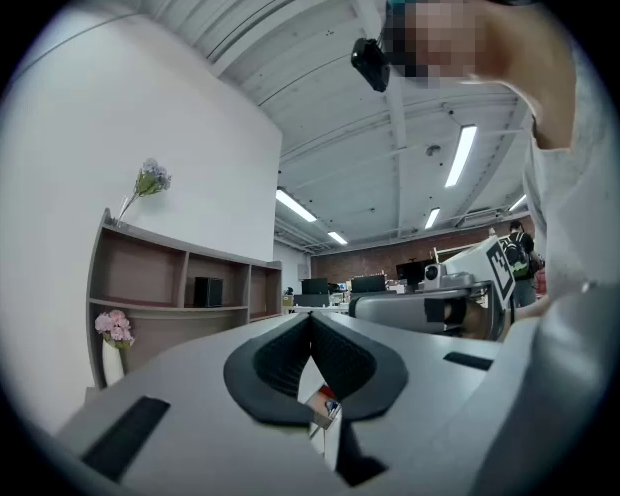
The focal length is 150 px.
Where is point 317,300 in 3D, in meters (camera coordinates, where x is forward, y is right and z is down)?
(3.055, 0.156, 1.100)

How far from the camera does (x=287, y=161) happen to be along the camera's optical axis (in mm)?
2015

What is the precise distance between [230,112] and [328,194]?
2250 millimetres

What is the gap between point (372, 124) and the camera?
4.729 feet

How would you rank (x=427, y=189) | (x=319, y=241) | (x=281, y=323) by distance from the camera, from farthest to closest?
(x=319, y=241), (x=427, y=189), (x=281, y=323)

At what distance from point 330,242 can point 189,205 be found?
187.07 inches

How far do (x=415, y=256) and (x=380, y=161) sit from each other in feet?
12.43

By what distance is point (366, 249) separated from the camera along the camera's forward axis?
16.772 feet

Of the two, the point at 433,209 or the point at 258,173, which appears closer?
the point at 258,173

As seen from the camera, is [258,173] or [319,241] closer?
[258,173]

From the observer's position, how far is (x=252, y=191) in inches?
40.40

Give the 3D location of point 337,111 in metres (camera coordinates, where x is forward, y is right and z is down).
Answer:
(1.301, 0.310, -1.516)

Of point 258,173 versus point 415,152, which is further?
point 415,152

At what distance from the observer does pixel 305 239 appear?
4.86 m

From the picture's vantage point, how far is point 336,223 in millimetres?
4145

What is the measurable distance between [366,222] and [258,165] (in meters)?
3.65

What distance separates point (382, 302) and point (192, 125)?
1186mm

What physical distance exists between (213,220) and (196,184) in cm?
21.9

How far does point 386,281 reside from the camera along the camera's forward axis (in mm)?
2633

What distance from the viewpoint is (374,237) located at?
477.6 centimetres

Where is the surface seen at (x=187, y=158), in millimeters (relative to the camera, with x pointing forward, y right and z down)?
(597, -661, -478)

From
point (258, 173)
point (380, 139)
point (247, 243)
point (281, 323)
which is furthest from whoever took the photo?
point (380, 139)

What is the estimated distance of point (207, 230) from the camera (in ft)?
2.29
